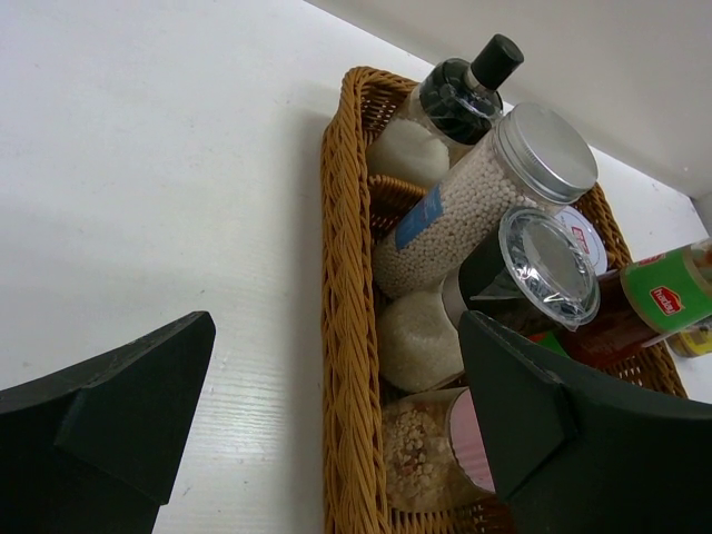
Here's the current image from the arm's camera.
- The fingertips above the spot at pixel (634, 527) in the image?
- Yes
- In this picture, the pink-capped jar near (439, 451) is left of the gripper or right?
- Right
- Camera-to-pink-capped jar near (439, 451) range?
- 207mm
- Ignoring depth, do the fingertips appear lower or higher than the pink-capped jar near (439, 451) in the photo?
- Higher
